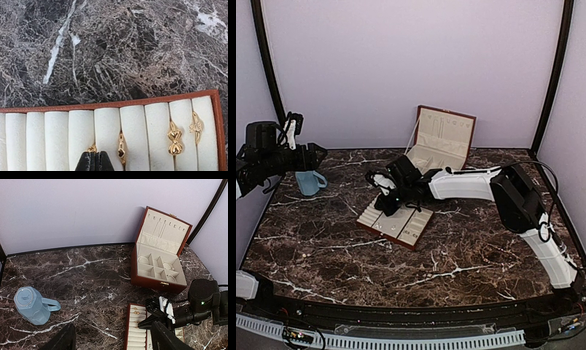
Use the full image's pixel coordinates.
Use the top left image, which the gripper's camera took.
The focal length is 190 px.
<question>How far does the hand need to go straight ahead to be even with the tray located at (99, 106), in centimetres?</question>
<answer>2.4 centimetres.</answer>
